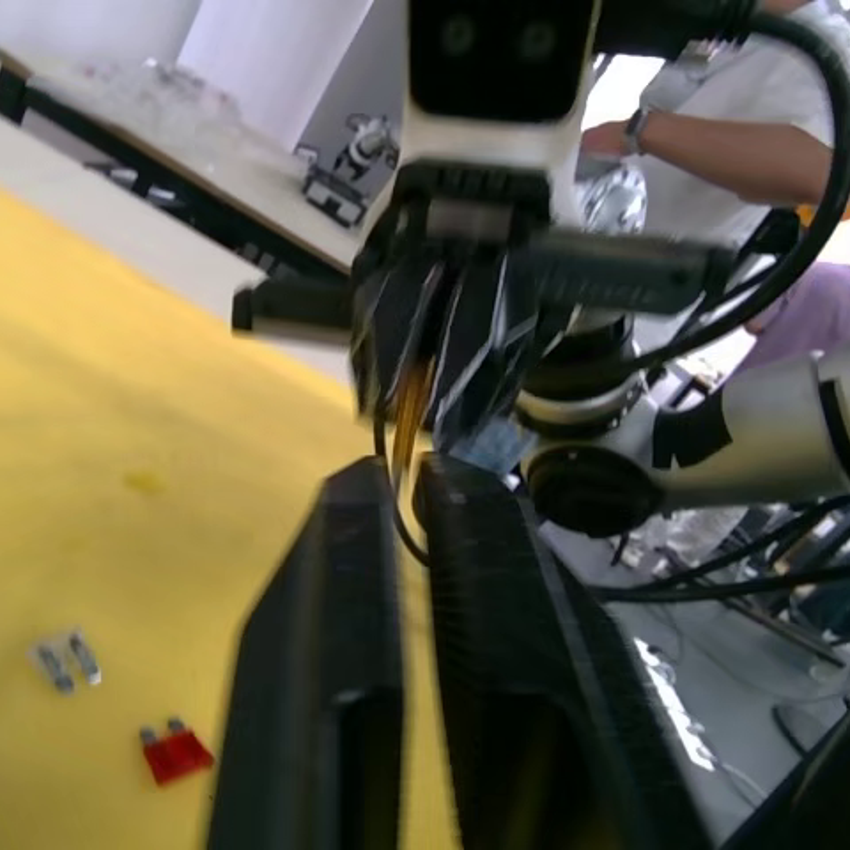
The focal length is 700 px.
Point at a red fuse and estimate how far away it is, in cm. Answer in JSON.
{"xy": [172, 757], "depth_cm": 19.5}
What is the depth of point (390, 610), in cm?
6.4
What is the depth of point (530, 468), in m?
0.382
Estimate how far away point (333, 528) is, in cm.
7.5
